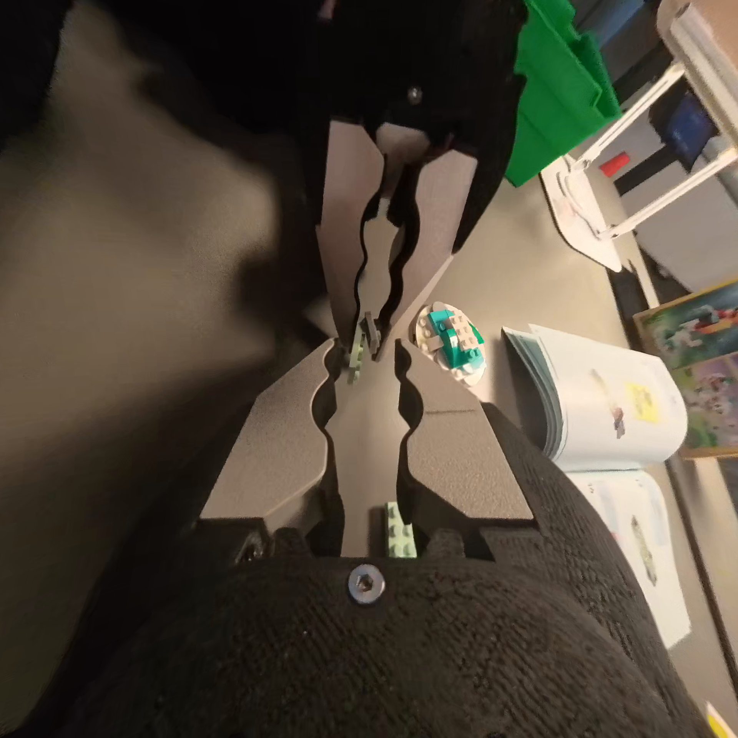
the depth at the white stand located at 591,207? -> about 48.6 centimetres
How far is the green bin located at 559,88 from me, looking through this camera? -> about 27.9 centimetres
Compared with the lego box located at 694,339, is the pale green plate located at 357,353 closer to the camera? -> yes
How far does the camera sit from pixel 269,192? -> about 18.3 centimetres
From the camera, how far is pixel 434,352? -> about 20.4 centimetres
